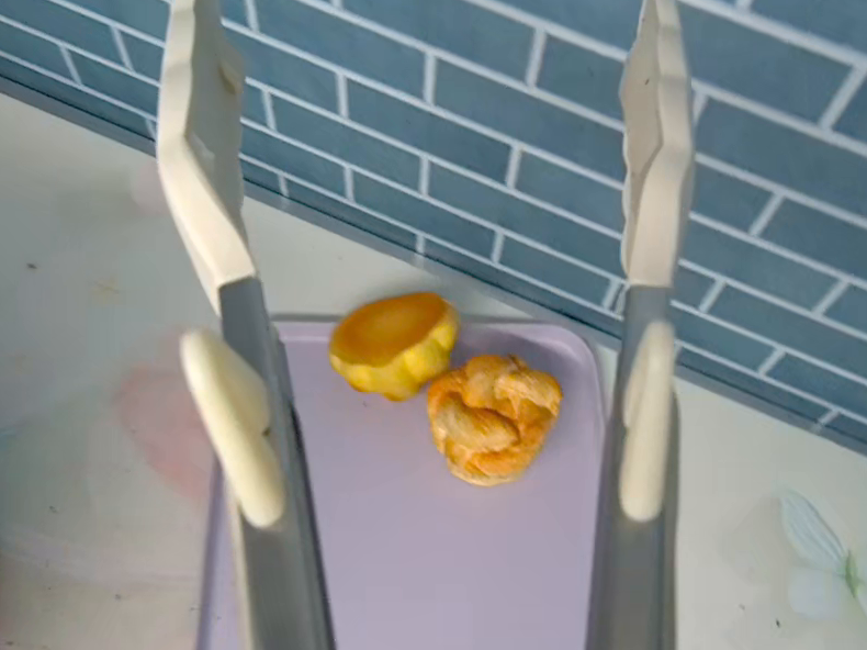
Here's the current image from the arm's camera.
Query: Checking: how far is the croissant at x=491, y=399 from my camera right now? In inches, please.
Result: about 19.3 in
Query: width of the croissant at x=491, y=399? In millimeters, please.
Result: about 83 mm
